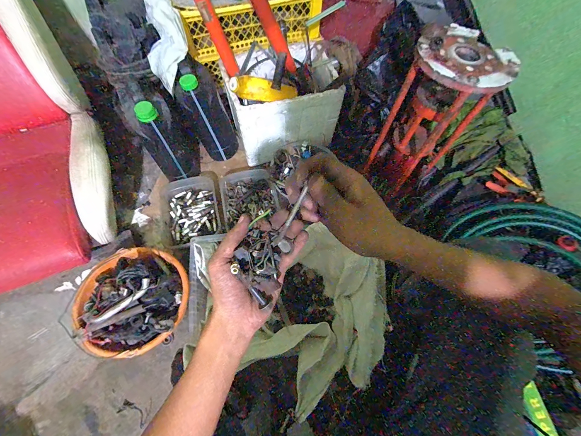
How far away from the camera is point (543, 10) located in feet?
1.626

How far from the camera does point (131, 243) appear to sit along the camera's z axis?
2.600ft

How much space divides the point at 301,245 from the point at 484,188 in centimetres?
69.8

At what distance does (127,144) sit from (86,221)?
0.339 meters

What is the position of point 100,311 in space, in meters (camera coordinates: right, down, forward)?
(-0.392, 0.191, 0.535)

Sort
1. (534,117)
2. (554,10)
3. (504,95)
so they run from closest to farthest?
1. (554,10)
2. (504,95)
3. (534,117)

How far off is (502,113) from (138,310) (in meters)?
1.003

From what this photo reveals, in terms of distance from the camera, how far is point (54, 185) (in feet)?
2.919

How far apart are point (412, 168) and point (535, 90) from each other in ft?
1.055

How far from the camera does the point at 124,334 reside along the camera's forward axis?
552 mm

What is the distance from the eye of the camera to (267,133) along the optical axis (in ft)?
2.714

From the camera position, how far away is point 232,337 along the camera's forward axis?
264mm

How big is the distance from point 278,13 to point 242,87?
26.8cm

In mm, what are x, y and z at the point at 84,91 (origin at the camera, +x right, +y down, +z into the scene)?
(-646, -396, 816)

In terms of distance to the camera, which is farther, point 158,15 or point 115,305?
point 158,15

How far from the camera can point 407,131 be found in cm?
71.2

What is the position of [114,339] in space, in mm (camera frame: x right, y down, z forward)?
(-376, 261, 557)

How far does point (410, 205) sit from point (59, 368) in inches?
44.16

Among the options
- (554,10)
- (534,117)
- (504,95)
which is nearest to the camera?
(554,10)

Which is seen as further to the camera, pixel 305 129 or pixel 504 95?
pixel 305 129

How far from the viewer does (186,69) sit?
69.8 cm

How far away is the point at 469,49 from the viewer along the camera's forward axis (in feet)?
1.778
